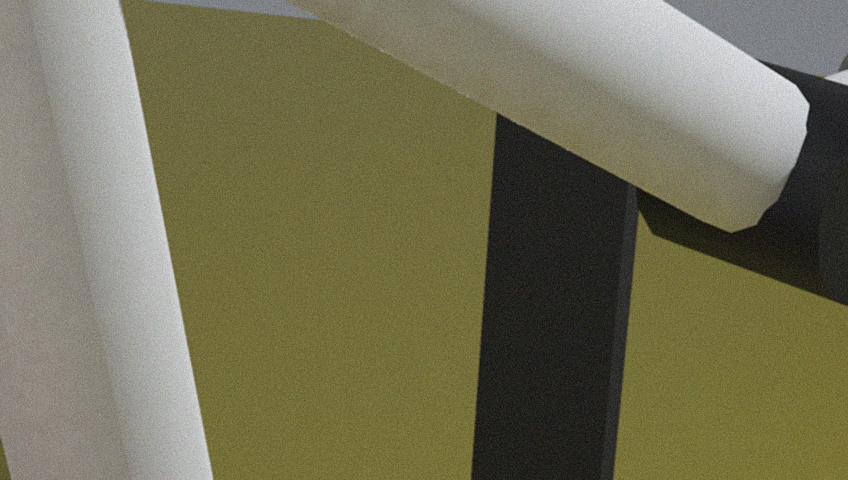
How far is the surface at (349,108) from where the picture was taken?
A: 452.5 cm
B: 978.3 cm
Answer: A
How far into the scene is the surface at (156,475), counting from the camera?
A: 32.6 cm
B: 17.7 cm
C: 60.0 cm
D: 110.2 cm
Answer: C
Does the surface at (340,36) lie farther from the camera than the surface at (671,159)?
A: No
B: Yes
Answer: B
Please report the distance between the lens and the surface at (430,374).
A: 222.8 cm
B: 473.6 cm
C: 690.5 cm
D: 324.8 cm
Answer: D
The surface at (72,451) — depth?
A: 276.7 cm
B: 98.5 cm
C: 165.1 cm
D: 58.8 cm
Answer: D
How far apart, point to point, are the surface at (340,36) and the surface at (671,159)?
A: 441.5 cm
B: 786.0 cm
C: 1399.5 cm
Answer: A
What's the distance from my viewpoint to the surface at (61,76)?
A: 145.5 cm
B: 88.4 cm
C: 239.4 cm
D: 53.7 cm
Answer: D
